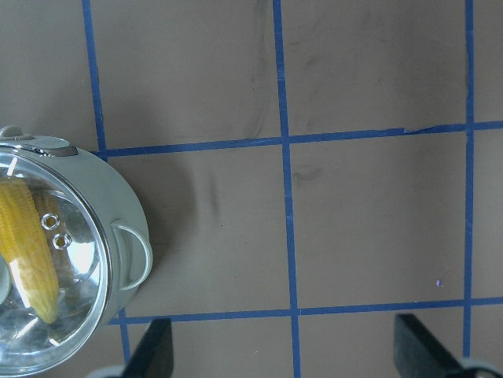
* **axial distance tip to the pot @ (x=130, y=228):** 21.0cm
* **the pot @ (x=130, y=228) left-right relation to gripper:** left
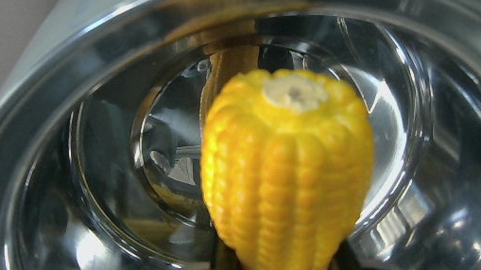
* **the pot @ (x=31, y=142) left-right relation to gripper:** left
